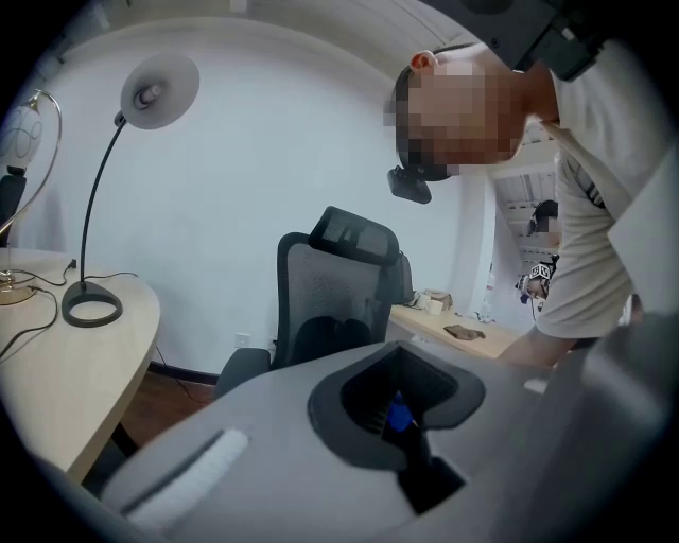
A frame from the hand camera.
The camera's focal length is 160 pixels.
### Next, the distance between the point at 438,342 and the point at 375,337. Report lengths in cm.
29

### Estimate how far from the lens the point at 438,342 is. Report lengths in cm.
59

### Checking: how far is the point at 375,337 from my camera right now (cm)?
58

